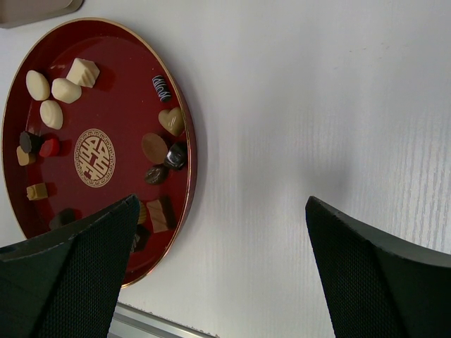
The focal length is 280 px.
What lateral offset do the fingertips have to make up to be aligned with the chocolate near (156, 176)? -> left: 2.7 in
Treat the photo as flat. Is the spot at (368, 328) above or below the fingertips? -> below
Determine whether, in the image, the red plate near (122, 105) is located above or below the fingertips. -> above
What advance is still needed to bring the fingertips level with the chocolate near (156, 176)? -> 3.5 in
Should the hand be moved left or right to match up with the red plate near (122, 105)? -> left
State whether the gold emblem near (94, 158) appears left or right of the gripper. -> left
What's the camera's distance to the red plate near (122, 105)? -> 12.0 in
